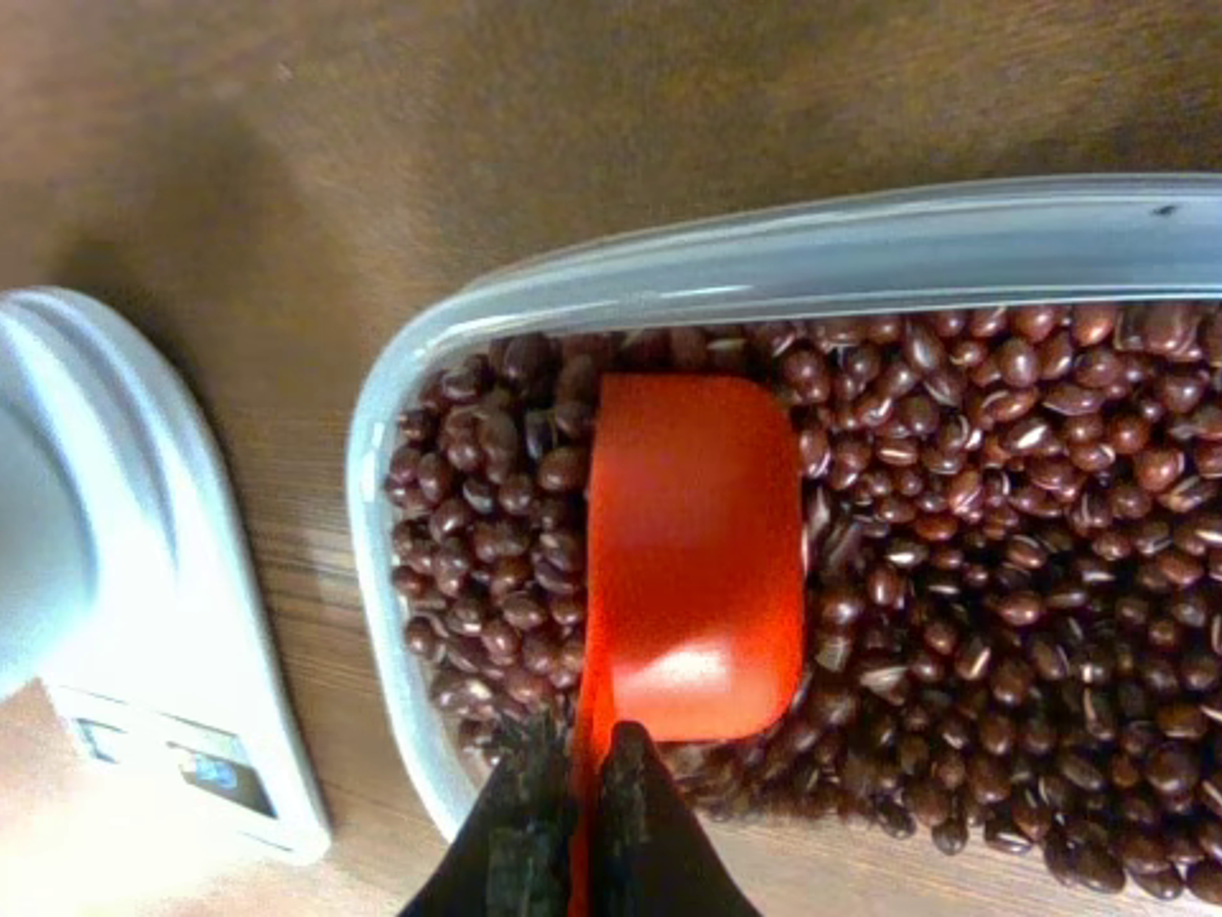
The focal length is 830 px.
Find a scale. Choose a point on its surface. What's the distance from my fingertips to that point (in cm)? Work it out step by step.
Where the fingertips would meet: pixel (594, 760), depth: about 9.5 cm
Scale: pixel (159, 676), depth: about 31.0 cm
Forward = object depth - fingertip depth = 31.0 - 9.5 = 21.5 cm
Right of the fingertips: about -16.5 cm
Down from the fingertips: about 4.8 cm
Straight-line distance = sqrt(forward^2 + right^2 + down^2) = sqrt(21.5^2 + (-16.5)^2 + 4.8^2) = 27.5 cm
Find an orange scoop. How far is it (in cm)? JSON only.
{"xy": [696, 622], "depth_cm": 11.2}
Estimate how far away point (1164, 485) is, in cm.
12.0
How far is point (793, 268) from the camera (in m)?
0.101
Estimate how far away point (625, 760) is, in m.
0.081
